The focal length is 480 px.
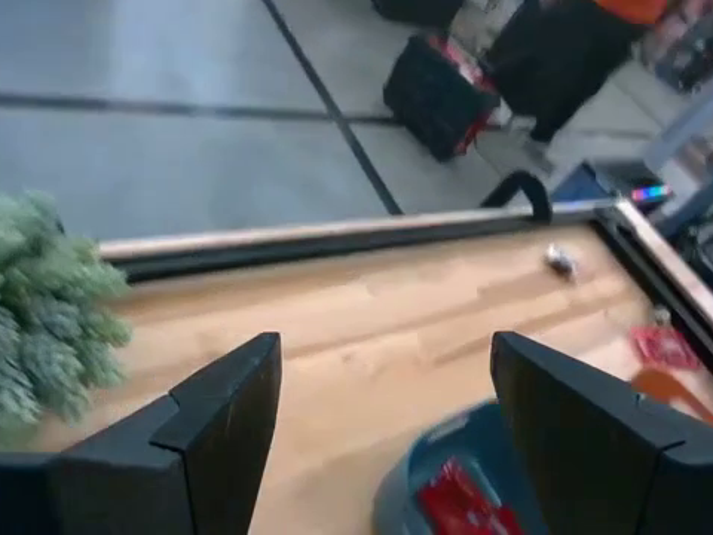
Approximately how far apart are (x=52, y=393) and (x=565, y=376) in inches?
9.62

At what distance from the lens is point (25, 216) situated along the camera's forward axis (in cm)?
24.8

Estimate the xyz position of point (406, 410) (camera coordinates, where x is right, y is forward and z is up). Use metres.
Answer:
(0.044, 0.425, -0.127)

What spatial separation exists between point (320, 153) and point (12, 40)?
1218 millimetres

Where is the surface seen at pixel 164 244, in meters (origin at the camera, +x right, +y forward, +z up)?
(-0.166, 0.412, 0.020)

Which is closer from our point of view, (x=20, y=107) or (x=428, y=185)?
(x=20, y=107)

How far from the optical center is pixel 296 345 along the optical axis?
16.48 inches

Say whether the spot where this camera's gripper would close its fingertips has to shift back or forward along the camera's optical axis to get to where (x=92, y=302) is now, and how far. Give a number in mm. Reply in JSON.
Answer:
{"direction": "forward", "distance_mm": 155}

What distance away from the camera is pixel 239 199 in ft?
5.657

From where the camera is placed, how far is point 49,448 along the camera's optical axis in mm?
298

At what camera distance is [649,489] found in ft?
0.197

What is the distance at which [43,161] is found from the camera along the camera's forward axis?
1.479 metres

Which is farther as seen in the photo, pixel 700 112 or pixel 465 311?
pixel 700 112

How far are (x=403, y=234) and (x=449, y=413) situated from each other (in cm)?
20.8

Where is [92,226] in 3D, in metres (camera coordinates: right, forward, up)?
(-0.783, 1.409, 0.121)

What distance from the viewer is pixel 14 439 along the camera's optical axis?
224 mm

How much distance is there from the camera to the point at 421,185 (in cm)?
227.0

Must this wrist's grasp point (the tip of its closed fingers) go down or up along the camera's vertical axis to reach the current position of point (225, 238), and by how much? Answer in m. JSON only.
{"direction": "up", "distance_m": 0.047}

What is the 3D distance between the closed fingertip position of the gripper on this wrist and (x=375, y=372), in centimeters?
33.4

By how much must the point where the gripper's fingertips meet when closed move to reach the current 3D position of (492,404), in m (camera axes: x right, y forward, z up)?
(0.096, 0.260, -0.086)

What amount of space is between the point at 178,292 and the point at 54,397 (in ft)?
0.572

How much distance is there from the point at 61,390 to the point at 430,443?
0.250 meters

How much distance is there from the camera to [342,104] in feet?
7.994

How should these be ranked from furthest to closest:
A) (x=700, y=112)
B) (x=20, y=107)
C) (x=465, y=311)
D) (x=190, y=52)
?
(x=700, y=112) → (x=190, y=52) → (x=20, y=107) → (x=465, y=311)

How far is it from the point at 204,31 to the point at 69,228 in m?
1.403

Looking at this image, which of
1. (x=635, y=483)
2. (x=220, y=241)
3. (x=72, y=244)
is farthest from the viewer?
(x=220, y=241)

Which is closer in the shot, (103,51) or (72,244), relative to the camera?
(72,244)
